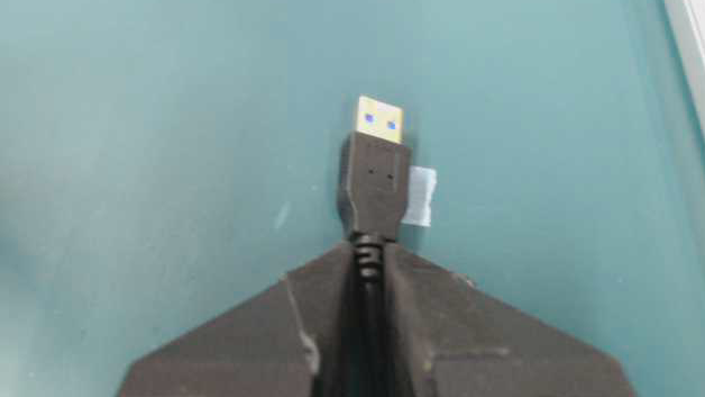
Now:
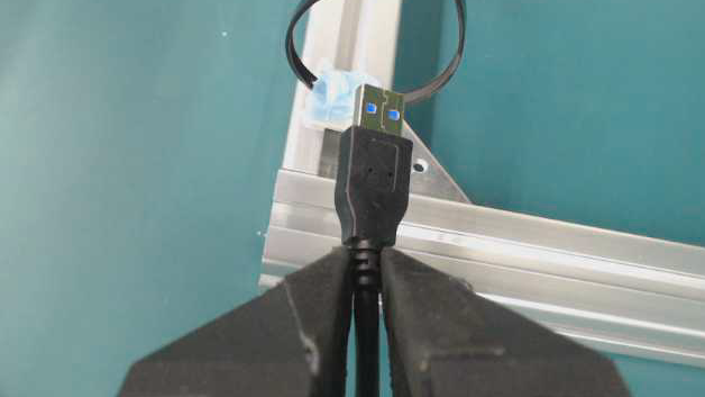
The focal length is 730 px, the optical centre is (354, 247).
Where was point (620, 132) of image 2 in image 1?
out of view
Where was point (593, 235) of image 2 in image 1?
out of view
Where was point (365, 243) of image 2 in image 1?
moved
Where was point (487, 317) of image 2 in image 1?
on the gripper
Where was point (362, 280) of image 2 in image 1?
moved
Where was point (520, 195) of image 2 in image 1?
out of view
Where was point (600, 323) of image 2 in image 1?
out of view
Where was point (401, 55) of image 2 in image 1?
out of view
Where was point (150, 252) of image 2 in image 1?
out of view
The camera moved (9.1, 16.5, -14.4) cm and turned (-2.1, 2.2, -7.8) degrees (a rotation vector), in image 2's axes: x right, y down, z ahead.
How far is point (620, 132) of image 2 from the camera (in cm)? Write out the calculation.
Match in image 1: out of view, so can't triangulate
Depth by eye ≈ 27.8 cm
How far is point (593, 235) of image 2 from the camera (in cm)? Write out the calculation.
Match in image 1: out of view, so can't triangulate
Depth by eye ≈ 22.4 cm
